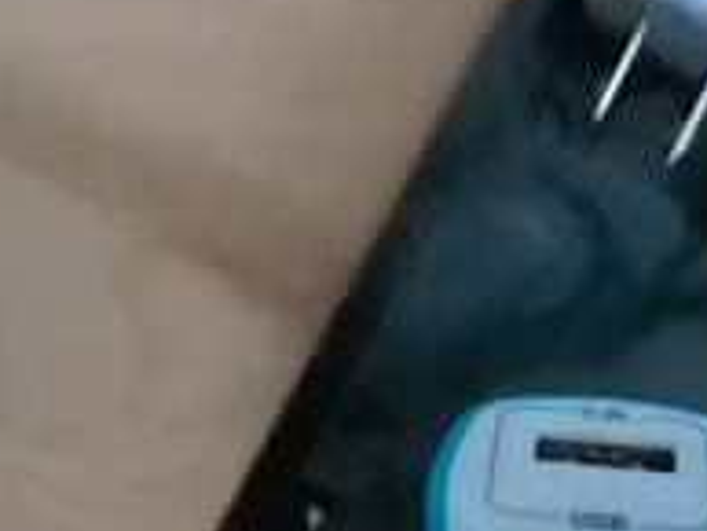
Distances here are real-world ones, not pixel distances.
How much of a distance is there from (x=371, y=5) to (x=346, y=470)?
68 mm

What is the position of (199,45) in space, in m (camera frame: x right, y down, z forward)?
(-0.021, -0.031, 0.173)

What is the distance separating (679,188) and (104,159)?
0.09 m

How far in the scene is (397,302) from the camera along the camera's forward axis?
7.00 inches

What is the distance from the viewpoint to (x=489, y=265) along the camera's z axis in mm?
184

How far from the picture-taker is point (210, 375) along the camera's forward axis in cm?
17.9

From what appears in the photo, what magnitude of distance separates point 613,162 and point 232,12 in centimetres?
6.2

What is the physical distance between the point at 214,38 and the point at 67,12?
0.02m

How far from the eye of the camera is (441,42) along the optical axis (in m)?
0.18

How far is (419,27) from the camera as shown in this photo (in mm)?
179

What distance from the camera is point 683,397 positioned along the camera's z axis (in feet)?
0.63

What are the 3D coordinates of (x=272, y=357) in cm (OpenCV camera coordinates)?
(-1.2, 1.4, 18.0)

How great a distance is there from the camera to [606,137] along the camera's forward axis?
18.4 cm

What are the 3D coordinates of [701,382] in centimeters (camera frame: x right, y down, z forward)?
(5.8, 2.0, 19.3)

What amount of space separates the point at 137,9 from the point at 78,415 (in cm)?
5.8

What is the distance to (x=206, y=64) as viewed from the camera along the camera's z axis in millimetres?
174

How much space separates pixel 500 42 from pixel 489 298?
0.128 ft

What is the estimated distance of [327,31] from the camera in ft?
0.58
